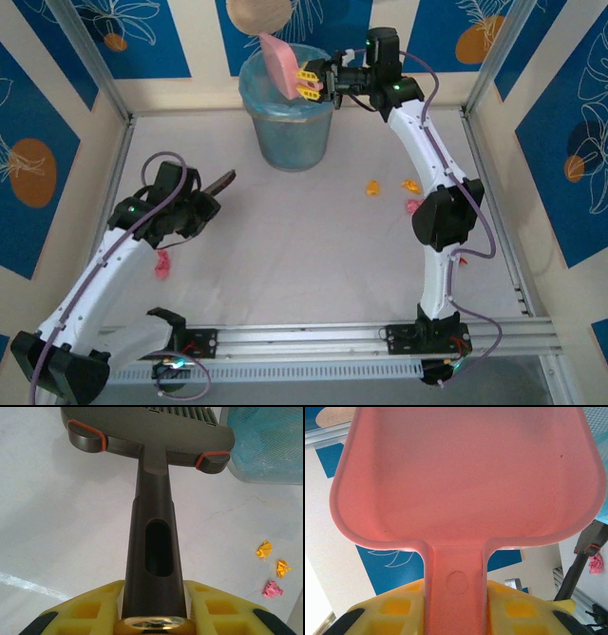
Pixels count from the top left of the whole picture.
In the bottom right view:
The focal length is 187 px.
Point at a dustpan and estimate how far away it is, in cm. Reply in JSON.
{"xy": [466, 473], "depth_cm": 11.9}
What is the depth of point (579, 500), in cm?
9.0
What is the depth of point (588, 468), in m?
0.089
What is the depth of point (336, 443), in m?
0.628
